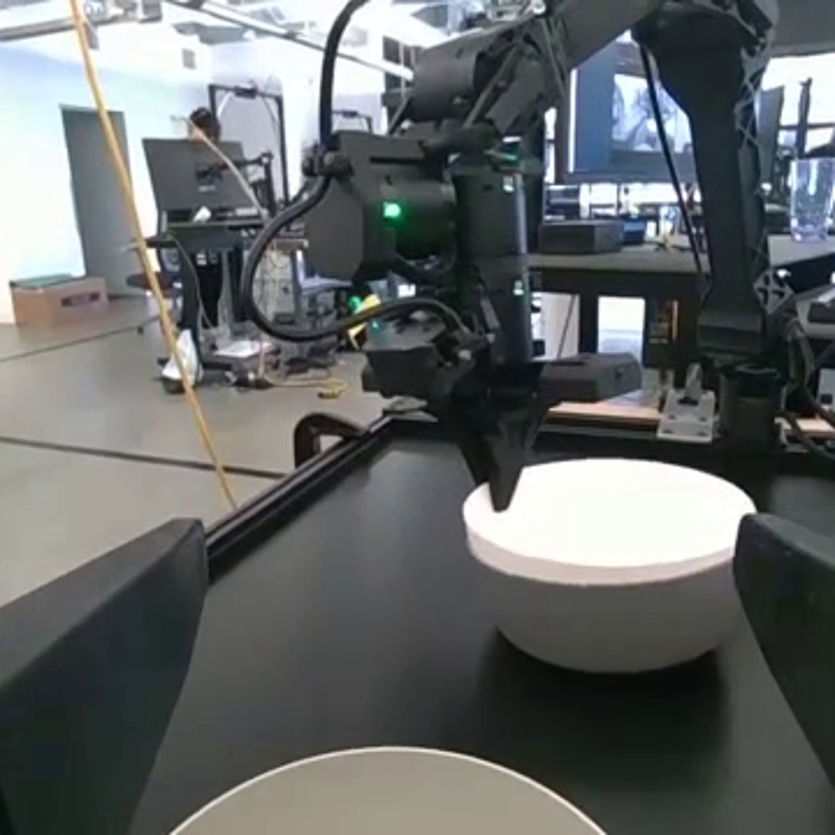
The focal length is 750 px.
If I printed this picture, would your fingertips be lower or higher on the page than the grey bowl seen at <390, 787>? Higher
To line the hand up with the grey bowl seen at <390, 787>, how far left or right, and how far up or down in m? Left: 0.016 m and down: 0.162 m
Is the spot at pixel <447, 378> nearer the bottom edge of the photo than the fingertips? No
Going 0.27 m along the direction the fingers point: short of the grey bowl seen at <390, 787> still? No
